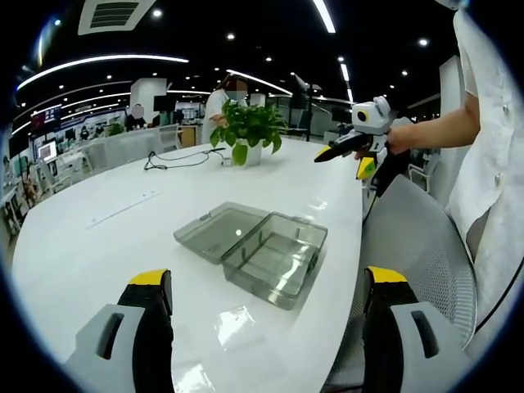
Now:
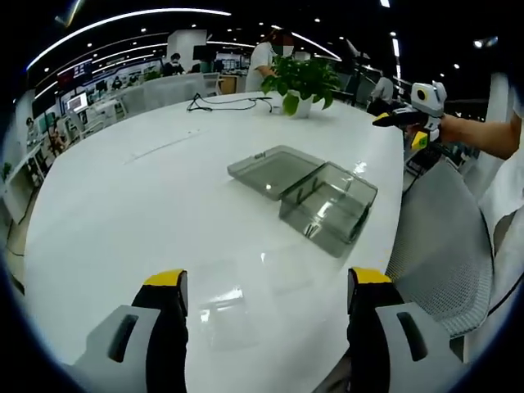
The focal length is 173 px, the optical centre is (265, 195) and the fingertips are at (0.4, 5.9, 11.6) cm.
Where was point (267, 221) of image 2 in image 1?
[214, 285]
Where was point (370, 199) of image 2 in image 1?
[320, 242]
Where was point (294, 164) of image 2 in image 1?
[240, 220]
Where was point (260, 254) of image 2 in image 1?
[212, 319]
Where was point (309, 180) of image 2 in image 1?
[252, 236]
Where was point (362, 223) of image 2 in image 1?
[312, 268]
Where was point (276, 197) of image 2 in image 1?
[218, 261]
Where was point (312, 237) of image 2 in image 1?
[261, 293]
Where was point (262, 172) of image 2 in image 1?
[207, 234]
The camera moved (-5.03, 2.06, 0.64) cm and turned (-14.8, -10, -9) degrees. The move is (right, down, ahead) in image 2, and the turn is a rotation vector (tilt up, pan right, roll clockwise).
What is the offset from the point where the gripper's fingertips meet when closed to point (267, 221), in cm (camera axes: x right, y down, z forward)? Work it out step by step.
Same point in image 1: (214, 285)
Lens distortion: too large to triangulate
Depth by eye ≈ 25.3 cm
Right of the camera = (x - centre x) * depth / focal length = (267 - 265) * 25.3 / 173 = 0.3 cm
Down from the camera = (y - centre y) * depth / focal length = (221 - 195) * 25.3 / 173 = 3.8 cm
Offset = (right, down, depth) - fingertips = (0.3, 3.8, 25.3) - (0.4, 5.9, 11.6) = (-0.1, -2.1, 13.7) cm
Would closing now pinch that exact spot? no
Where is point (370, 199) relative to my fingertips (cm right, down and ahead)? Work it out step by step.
Same point in image 1: (320, 242)
Lens distortion: too large to triangulate
Depth by eye ≈ 26.7 cm
Right of the camera ≈ 18.6 cm
Down from the camera ≈ 0.7 cm
Offset = (right, down, depth) - fingertips = (18.6, 0.7, 26.7) - (0.4, 5.9, 11.6) = (18.2, -5.2, 15.1) cm
Would closing now pinch that exact spot? no
